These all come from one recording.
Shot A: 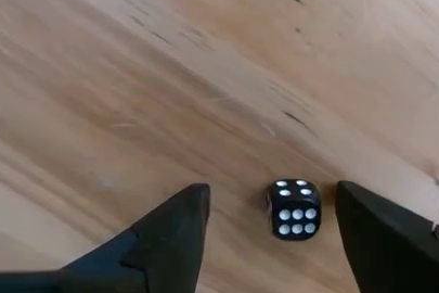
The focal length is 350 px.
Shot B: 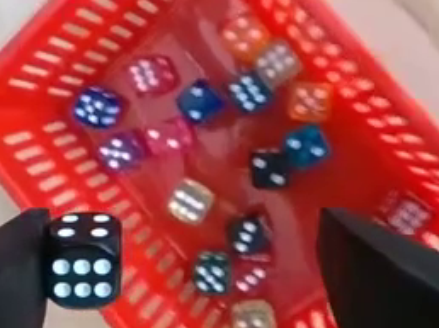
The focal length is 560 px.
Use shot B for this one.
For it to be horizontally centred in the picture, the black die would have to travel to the right.
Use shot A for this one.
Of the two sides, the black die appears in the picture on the right.
